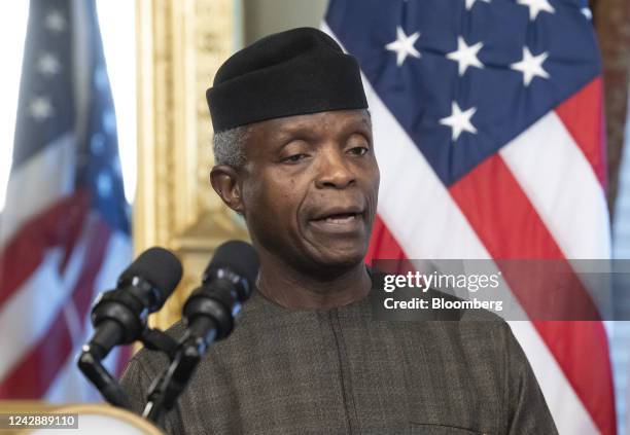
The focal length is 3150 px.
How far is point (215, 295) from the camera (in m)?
3.101
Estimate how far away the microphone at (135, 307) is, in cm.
310.9
